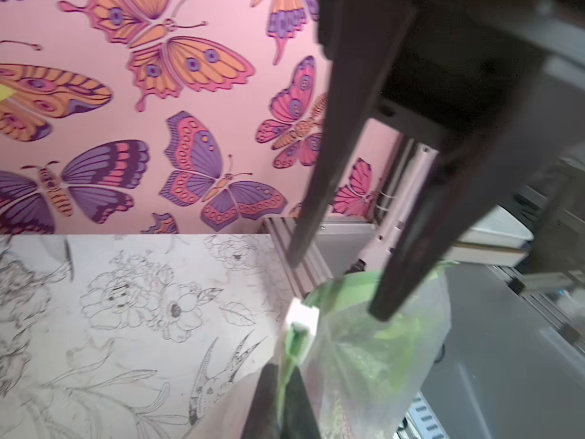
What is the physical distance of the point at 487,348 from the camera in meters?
0.585

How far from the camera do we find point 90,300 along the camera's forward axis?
17.82 inches

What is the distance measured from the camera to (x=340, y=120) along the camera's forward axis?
99mm

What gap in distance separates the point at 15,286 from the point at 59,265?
0.058 m

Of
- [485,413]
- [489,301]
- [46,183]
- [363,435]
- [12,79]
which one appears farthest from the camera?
[489,301]

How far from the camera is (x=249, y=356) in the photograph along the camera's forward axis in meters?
0.453

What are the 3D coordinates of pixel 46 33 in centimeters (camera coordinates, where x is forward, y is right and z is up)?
(40.7, -33.1, 23.3)

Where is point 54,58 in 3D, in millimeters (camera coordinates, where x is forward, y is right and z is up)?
(425, -332, 210)

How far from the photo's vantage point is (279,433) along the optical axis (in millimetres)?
71

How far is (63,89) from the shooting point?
44.9 centimetres

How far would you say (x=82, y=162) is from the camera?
0.515 m

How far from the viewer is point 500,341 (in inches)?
23.77

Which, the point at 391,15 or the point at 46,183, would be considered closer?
the point at 391,15

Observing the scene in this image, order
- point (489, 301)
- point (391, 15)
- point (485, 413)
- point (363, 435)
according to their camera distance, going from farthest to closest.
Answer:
point (489, 301) → point (485, 413) → point (363, 435) → point (391, 15)

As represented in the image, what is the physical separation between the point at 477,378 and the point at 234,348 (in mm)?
385

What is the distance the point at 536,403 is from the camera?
51.9 cm

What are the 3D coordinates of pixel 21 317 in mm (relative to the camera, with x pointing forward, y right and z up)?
(410, -351, -118)

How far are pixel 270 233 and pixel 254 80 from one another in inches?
11.27

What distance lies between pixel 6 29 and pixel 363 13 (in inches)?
20.58

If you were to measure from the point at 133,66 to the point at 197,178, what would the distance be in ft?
0.672

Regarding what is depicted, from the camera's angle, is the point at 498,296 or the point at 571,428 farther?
the point at 498,296

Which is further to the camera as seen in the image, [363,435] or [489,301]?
[489,301]

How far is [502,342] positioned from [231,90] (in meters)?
0.636
